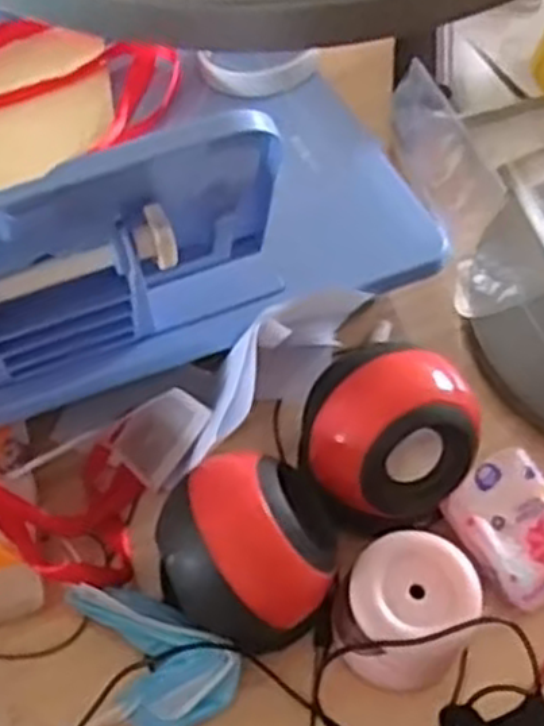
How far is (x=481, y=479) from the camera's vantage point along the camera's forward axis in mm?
576

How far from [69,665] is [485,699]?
231 millimetres

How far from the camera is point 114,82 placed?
0.742 meters

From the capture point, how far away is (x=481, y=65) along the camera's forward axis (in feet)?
2.479

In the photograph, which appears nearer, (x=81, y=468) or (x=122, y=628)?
(x=122, y=628)

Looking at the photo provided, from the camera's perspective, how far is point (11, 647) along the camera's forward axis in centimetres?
56.0

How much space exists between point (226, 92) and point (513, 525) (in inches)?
14.19

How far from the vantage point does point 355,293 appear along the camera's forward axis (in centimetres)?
58.6

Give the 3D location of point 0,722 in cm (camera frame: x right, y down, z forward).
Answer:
(-15.1, 20.0, 53.9)

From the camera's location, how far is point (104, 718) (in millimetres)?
536

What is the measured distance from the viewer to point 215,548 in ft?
1.662

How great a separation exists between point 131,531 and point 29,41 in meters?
0.402

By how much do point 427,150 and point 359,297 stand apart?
12.7 cm

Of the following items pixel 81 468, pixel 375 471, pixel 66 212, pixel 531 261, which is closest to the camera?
pixel 66 212

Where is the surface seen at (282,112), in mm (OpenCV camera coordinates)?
(7, -175, 701)

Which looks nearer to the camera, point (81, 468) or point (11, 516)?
point (11, 516)

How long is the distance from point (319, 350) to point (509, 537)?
164 millimetres

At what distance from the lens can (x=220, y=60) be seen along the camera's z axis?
2.438ft

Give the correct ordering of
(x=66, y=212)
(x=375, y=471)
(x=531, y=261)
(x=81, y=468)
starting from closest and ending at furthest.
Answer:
(x=66, y=212) → (x=375, y=471) → (x=81, y=468) → (x=531, y=261)

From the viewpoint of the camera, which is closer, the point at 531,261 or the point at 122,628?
the point at 122,628

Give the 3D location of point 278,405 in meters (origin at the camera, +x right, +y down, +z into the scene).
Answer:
(0.004, 0.027, 0.640)

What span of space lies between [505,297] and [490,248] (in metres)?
0.040

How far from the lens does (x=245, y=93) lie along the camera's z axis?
71.1 centimetres
